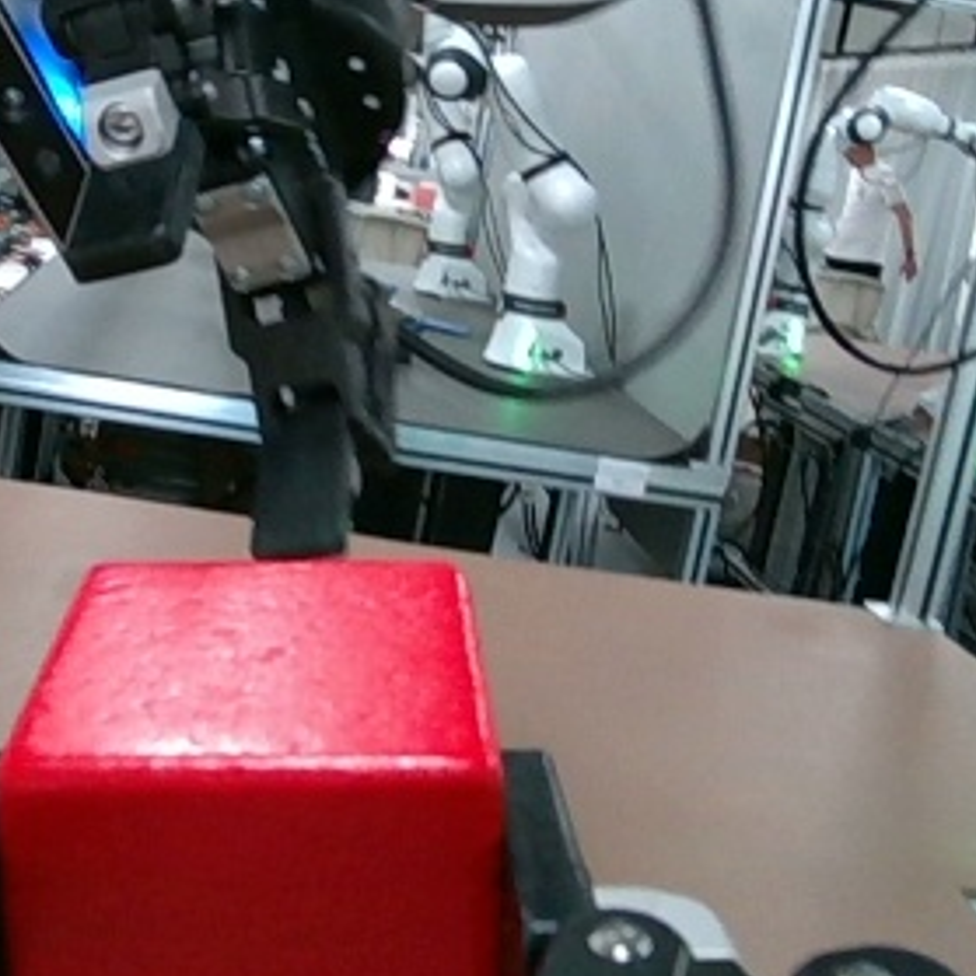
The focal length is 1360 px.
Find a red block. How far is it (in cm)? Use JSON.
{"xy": [250, 767], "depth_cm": 13.1}
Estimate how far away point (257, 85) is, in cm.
39.4
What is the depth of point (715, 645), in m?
1.304
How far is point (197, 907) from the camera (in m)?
0.131
